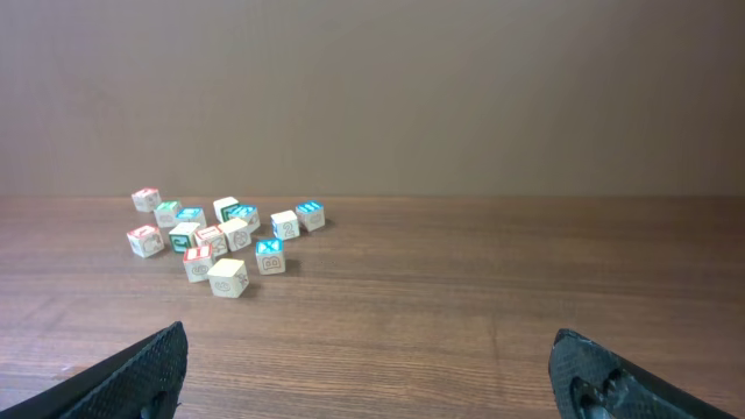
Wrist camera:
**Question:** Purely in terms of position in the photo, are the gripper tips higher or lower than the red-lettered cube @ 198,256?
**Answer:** The gripper tips are lower in the photo.

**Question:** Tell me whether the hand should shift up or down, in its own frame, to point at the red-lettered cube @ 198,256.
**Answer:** Move the gripper down.

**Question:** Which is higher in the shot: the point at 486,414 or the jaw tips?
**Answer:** In the shot, the jaw tips appear higher than the point at 486,414.

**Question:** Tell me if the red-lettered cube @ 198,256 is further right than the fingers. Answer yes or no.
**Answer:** no

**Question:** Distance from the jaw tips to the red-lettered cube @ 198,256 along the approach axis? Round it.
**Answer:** Looks like 30 centimeters.

